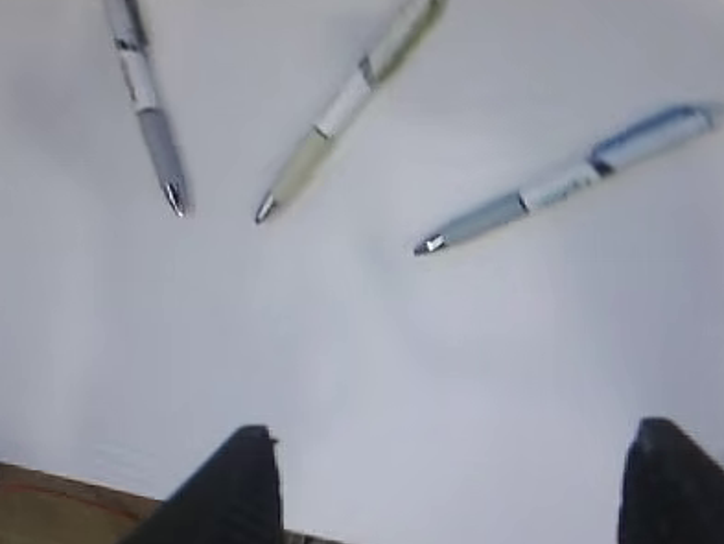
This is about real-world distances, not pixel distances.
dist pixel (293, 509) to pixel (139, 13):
25.7 centimetres.
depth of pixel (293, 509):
43.5 centimetres.
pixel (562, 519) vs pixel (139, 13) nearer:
Pixel (562, 519).
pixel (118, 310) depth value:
47.5 centimetres.
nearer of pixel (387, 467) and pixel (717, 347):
Pixel (717, 347).
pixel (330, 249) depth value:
42.7 centimetres.
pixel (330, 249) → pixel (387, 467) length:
10.4 centimetres.
